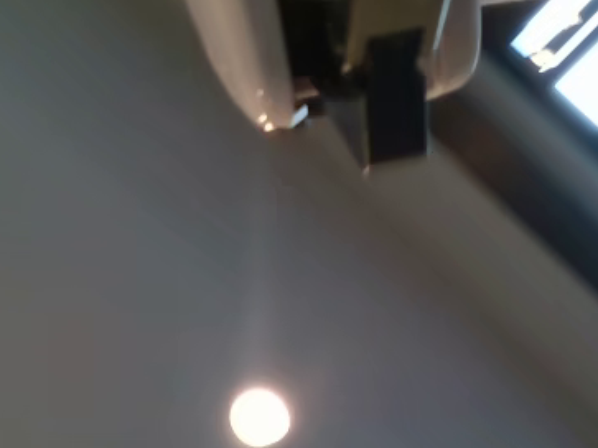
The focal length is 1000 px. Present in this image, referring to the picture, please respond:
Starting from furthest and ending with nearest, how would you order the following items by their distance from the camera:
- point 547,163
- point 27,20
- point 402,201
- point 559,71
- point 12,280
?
point 559,71 → point 547,163 → point 402,201 → point 27,20 → point 12,280

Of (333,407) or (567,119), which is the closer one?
(333,407)

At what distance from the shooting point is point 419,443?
1.830 metres

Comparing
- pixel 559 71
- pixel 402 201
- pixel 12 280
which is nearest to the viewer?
pixel 12 280

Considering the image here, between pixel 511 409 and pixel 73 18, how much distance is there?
111.1cm

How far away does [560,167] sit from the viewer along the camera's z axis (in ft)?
7.859

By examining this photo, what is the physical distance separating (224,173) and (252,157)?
71 millimetres

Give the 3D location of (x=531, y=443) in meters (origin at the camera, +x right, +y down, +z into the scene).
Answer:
(0.456, 0.431, 1.973)

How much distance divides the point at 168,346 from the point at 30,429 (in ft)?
0.817

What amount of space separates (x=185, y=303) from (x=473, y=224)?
802 millimetres

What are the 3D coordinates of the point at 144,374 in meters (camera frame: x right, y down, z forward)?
(-0.243, 0.237, 1.606)

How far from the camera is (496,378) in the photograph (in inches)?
78.33

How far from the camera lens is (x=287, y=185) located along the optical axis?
6.089ft

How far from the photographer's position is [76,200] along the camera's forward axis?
1.655 meters

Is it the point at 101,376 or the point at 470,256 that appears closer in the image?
the point at 101,376

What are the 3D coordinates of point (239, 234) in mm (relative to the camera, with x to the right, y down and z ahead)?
(-104, 19, 1770)

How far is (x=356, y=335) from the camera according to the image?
184.5 centimetres

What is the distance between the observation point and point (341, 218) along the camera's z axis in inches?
74.81

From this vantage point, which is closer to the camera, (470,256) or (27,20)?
(27,20)

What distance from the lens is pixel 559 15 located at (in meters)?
2.672

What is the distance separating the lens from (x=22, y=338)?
1.539m

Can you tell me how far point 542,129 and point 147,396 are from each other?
125.6cm

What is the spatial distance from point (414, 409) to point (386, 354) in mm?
110
